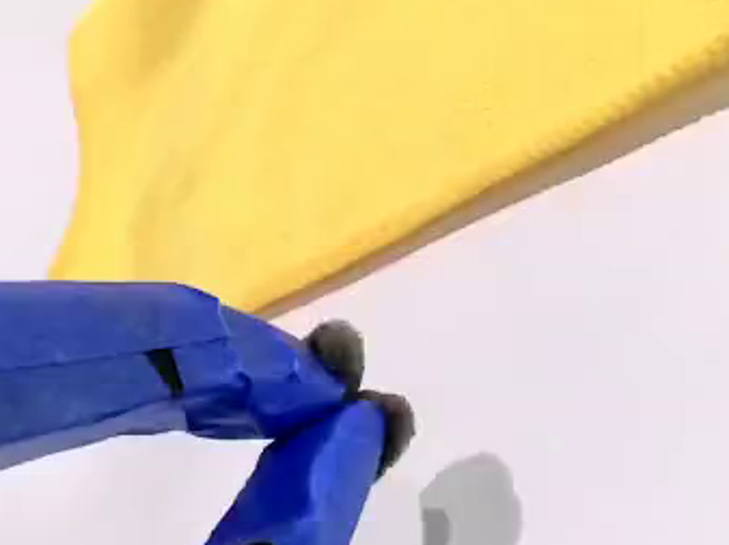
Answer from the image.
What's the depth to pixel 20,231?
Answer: 38.2 centimeters
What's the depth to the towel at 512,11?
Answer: 18.0 centimeters
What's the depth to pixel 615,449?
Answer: 13.5 centimeters
